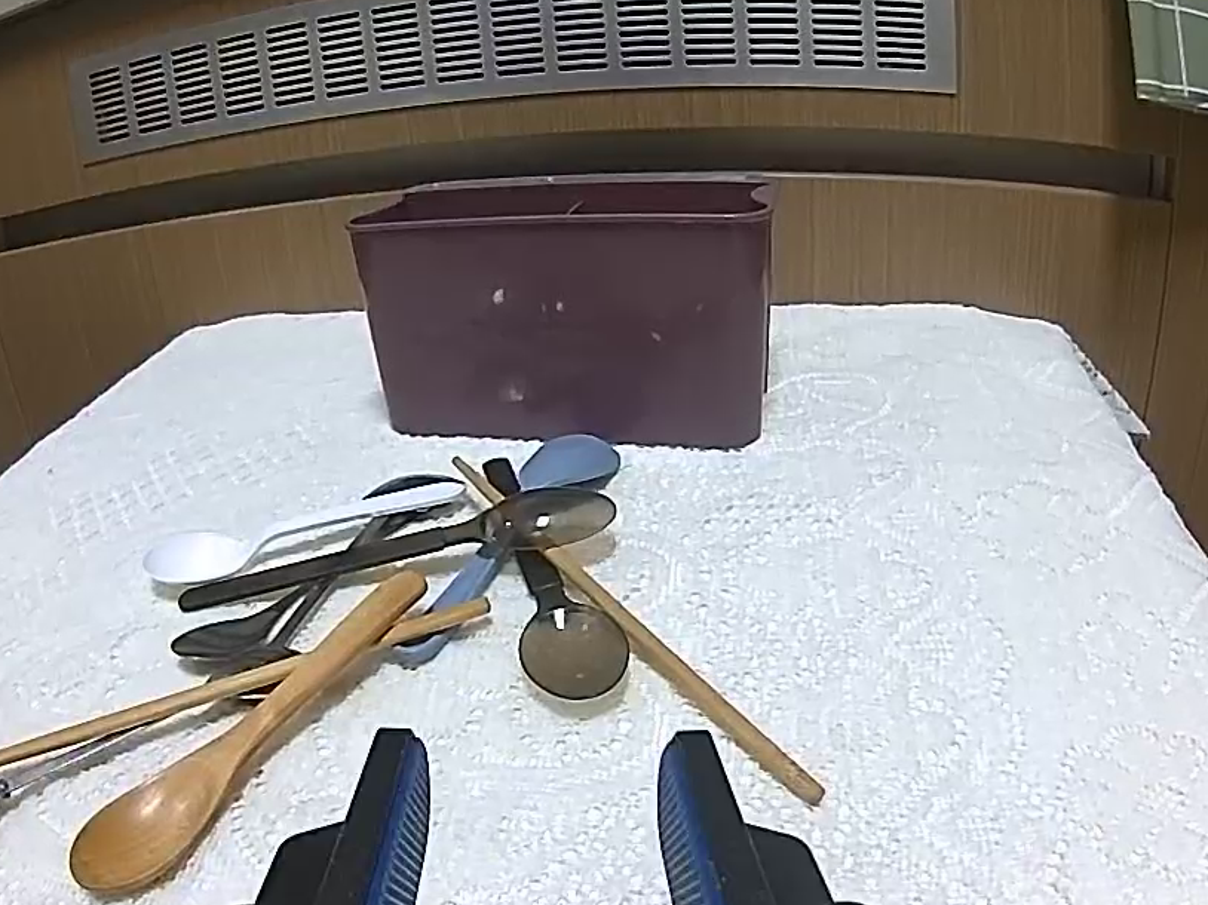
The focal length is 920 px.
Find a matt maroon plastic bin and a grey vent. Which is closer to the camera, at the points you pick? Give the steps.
Matt maroon plastic bin: at (533, 307), depth ≈ 38.2 cm
Grey vent: at (665, 20), depth ≈ 46.8 cm
Comparison: 38.2 < 46.8
Closer: matt maroon plastic bin
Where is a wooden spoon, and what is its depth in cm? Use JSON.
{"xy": [146, 830], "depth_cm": 21.7}
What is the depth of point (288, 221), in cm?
57.9
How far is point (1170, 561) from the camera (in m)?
0.286
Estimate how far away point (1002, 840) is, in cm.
20.1
